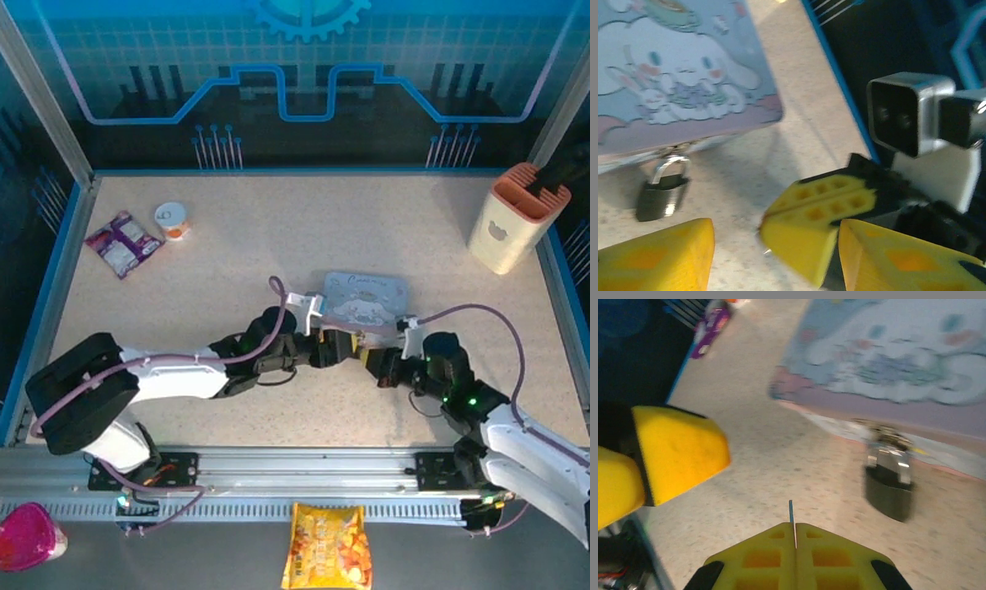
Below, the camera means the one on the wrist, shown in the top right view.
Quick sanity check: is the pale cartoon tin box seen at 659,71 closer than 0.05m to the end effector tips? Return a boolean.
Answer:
false
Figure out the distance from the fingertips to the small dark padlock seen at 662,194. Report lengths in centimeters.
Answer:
10.0
